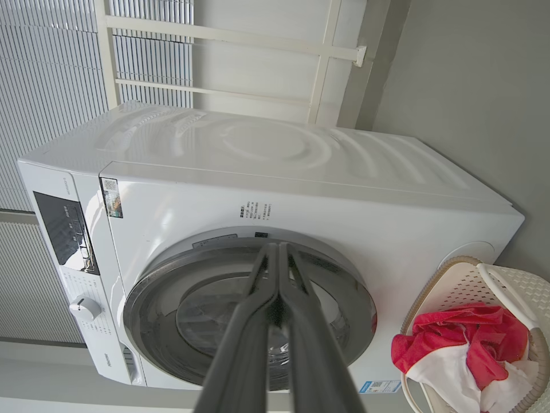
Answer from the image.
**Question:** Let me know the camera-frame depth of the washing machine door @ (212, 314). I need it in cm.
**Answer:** 54.7 cm

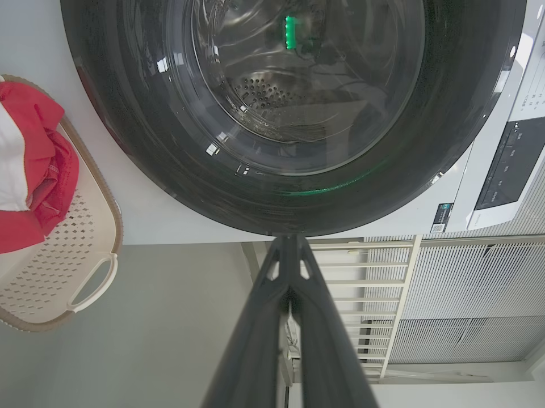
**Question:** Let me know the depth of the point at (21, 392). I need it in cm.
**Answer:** 44.3 cm

